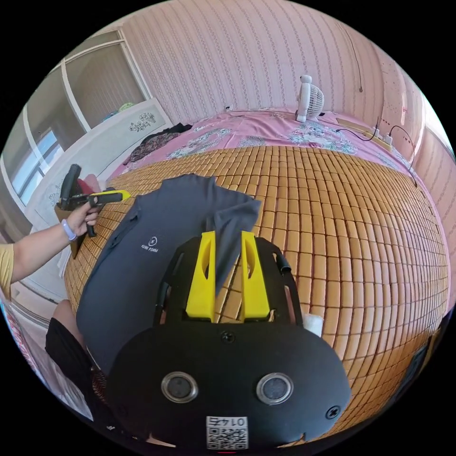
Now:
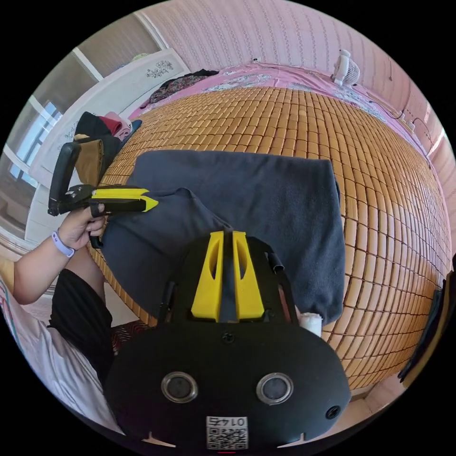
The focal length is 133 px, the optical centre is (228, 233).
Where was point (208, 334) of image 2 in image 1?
on the gripper
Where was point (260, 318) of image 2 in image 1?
on the gripper
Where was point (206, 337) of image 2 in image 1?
on the gripper
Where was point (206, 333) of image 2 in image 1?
on the gripper
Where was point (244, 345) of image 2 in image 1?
on the gripper
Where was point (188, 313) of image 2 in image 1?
on the gripper
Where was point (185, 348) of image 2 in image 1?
on the gripper
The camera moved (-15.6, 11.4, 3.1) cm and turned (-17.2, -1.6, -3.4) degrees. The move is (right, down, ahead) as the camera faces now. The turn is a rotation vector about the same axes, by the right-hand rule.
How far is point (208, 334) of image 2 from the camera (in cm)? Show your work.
In image 1: it moves with the camera, so can't triangulate
Depth: about 4.5 cm
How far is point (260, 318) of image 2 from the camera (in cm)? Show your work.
In image 1: it moves with the camera, so can't triangulate
Depth: about 5.6 cm
